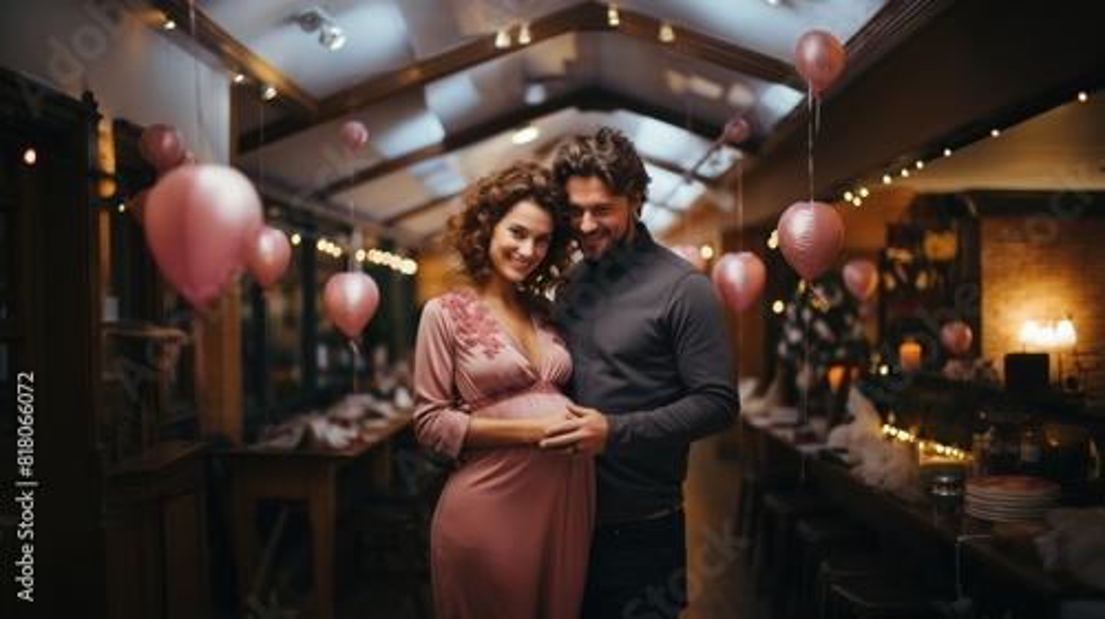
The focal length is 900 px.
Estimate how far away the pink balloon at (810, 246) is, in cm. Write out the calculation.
Edge pixels: (809, 201), (809, 281)
Real span ≈ 30.9 cm
Span in pixels = 281 − 201 = 80 px
Distance from the camera = focal length × real span ÷ span in pixels = 900 × 30.9 ÷ 80 = 347.6 cm
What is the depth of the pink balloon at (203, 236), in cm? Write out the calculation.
Edge pixels: (199, 163), (199, 309)
Real span ≈ 32.4 cm
Span in pixels = 309 − 163 = 146 px
Distance from the camera = focal length × real span ÷ span in pixels = 900 × 32.4 ÷ 146 = 199.7 cm
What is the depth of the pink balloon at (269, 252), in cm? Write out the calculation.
Edge pixels: (280, 229), (260, 286)
Real span ≈ 28.8 cm
Span in pixels = √((280 − 260)² + (286 − 229)²) = 60 px
Distance from the camera = focal length × real span ÷ span in pixels = 900 × 28.8 ÷ 60 = 432.0 cm
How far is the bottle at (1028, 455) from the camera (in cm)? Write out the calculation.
Edge pixels: (1030, 430), (1030, 475)
Real span ≈ 17.5 cm
Span in pixels = 475 − 430 = 45 px
Distance from the camera = focal length × real span ÷ span in pixels = 900 × 17.5 ÷ 45 = 350.0 cm
